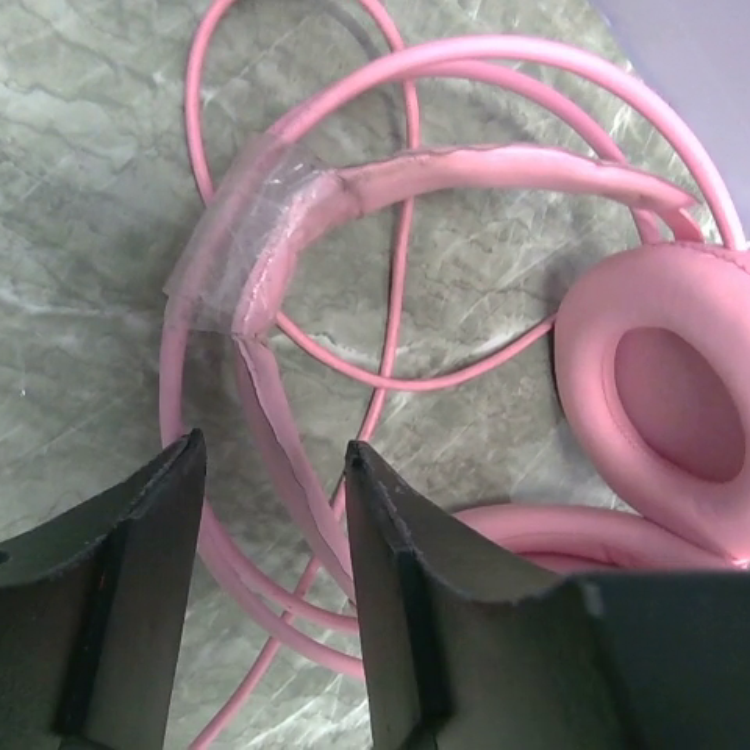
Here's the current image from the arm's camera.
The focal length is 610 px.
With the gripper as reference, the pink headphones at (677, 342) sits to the right.
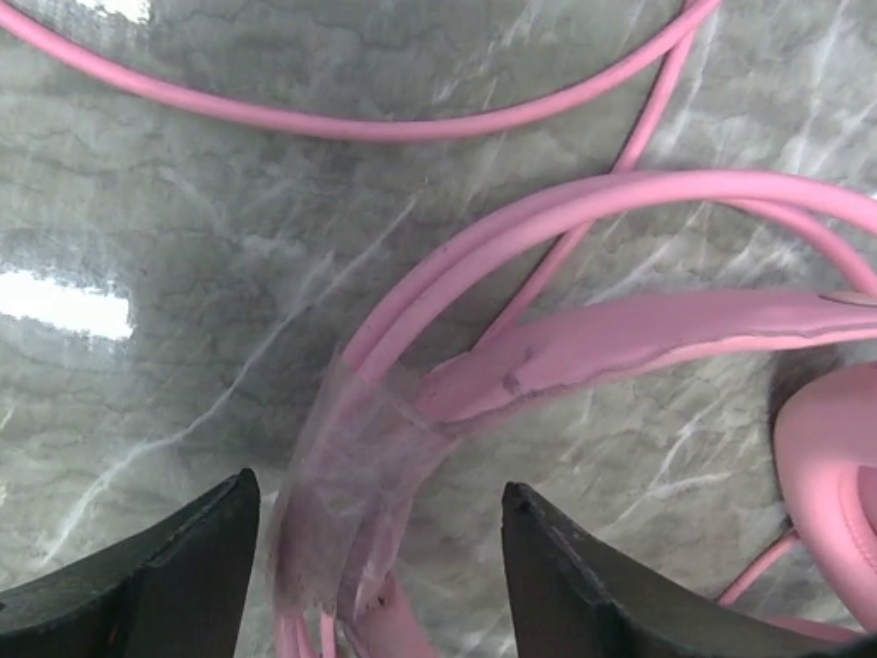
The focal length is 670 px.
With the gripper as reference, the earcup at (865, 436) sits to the right.
